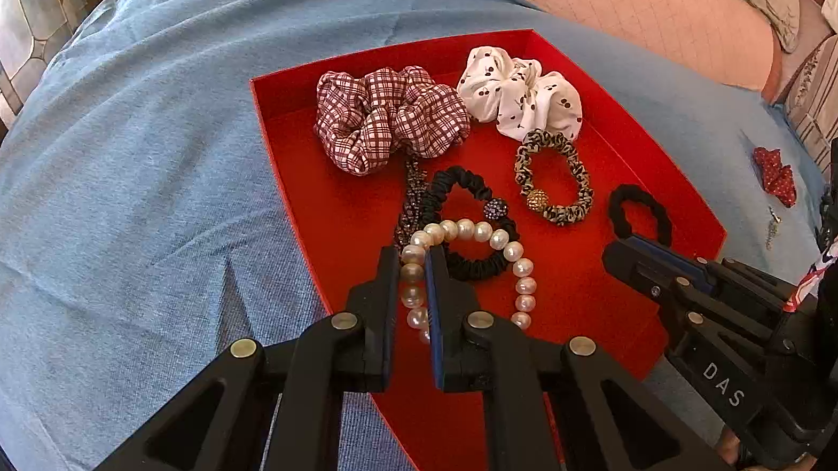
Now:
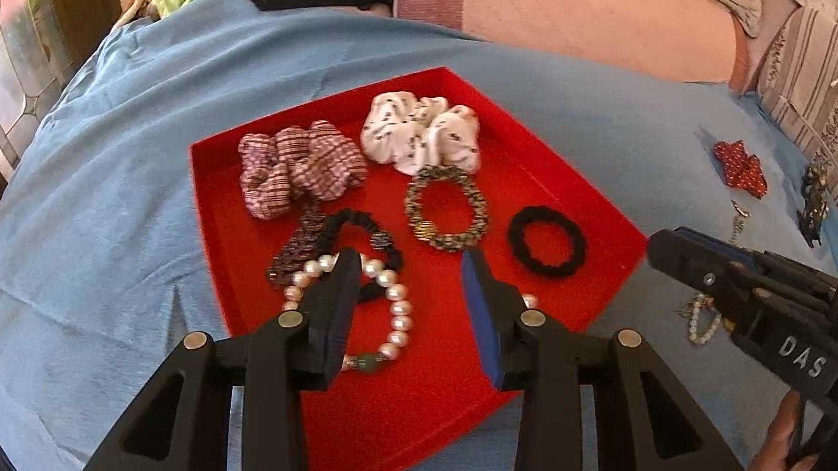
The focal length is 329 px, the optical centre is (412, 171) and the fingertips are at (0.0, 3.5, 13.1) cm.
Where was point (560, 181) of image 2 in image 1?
[650, 163]
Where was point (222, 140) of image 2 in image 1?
[291, 77]
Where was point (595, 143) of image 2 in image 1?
[662, 130]
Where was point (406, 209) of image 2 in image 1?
[517, 175]
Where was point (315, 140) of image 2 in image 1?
[413, 86]
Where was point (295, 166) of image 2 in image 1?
[397, 114]
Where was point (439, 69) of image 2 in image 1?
[527, 31]
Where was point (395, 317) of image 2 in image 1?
[520, 296]
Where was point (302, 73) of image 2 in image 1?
[370, 17]
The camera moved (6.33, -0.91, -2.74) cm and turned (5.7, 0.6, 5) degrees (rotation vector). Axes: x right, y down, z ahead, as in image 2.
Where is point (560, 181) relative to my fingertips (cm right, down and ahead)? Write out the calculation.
Match in image 1: (650, 163)
Lens distortion: too large to triangulate
Depth ≈ 22.6 cm
Right of the camera ≈ 10.9 cm
Down from the camera ≈ 0.8 cm
From the fingertips = (right, down, depth) − fingertips = (10.9, 0.8, 22.6) − (0.0, 3.5, 13.1) = (10.9, -2.7, 9.5) cm
If I closed now, would that point be between the fingertips? no
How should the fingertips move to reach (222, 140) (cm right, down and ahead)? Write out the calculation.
Match in image 1: (291, 77)
Lens distortion: too large to triangulate
Depth ≈ 21.6 cm
Right of the camera ≈ -14.2 cm
Down from the camera ≈ -2.3 cm
From the fingertips = (right, down, depth) − fingertips = (-14.2, -2.3, 21.6) − (0.0, 3.5, 13.1) = (-14.2, -5.8, 8.5) cm
If I closed now, would that point be between the fingertips? no
